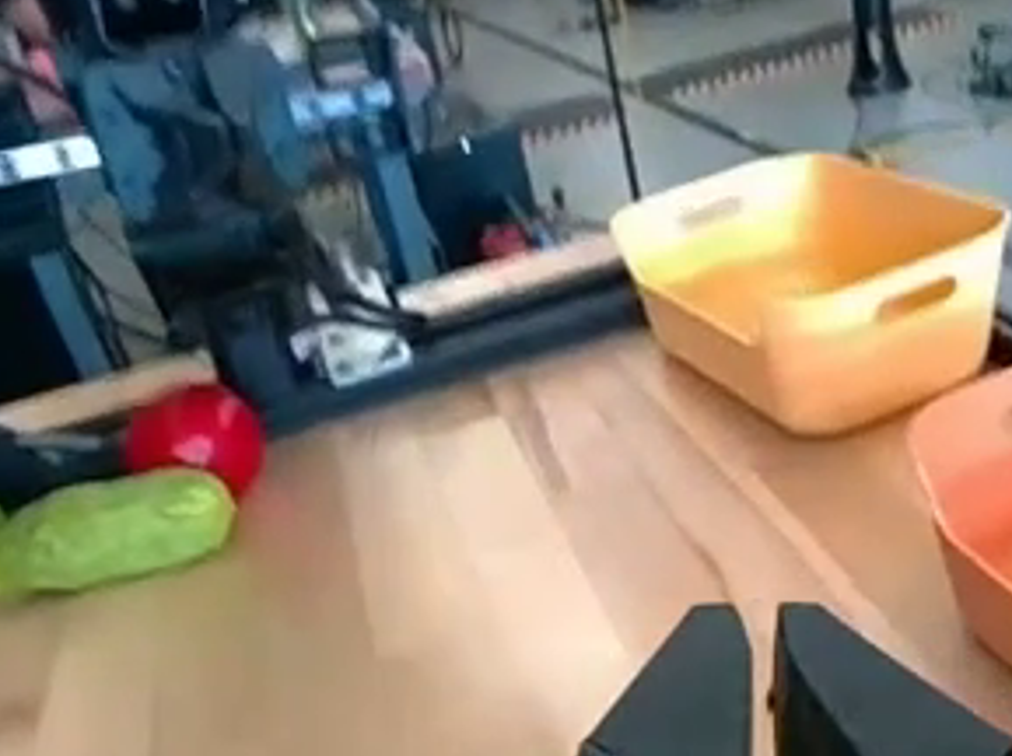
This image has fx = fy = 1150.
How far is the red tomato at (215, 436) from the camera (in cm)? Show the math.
True size ≈ 6.7 cm
Opposite edges: (133, 418), (263, 448)
Apparent size = √((263 - 133)² + (448 - 418)²) = 133 px
Distance from the camera = focal length × true size / apparent size = 1150 × 6.7 / 133 = 57.9 cm
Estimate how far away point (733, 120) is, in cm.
444.5
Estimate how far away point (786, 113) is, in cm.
441.4
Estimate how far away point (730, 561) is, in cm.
48.0
